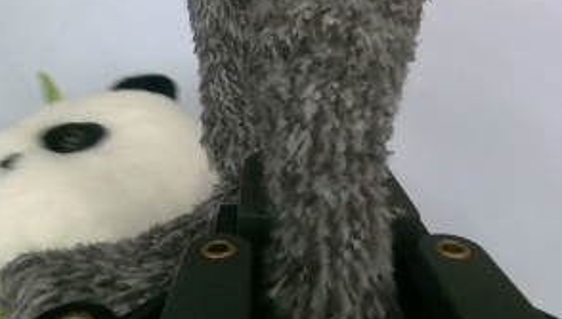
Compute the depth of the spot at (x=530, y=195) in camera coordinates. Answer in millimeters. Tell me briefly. Close to 220 mm.
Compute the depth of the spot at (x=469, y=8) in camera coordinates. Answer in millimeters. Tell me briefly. Close to 254 mm.
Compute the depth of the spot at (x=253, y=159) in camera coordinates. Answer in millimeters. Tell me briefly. Close to 104 mm.
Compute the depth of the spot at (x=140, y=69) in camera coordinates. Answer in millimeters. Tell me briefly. Close to 286 mm.
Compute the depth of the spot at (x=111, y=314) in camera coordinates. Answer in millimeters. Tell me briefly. Close to 61 mm.
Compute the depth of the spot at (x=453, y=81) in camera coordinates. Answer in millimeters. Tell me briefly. Close to 244 mm.
